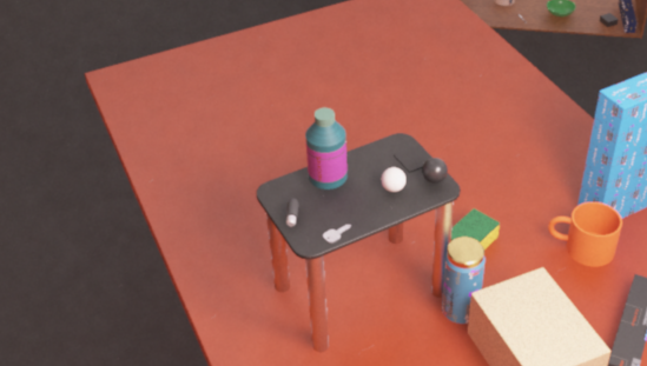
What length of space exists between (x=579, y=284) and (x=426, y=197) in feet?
1.175

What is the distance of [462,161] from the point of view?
178.2 centimetres

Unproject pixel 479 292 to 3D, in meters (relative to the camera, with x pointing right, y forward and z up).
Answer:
(0.243, 1.406, -0.171)

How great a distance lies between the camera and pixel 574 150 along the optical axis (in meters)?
1.794

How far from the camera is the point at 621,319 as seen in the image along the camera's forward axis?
1430 mm

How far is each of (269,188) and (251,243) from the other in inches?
10.39

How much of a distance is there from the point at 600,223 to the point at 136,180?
0.889m

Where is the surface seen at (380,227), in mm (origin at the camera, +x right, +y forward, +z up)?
(84, 1332, -66)

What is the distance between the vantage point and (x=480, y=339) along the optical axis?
1429 millimetres

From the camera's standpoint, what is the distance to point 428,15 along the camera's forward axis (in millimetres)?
2183

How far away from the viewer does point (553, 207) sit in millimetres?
1676

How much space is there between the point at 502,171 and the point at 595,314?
1.227 feet

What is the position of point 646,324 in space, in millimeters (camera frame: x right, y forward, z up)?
(511, 1421, -223)

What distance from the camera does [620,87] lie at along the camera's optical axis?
4.859 feet

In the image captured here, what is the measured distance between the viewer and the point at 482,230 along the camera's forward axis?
1.591 metres

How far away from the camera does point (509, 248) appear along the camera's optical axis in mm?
1605
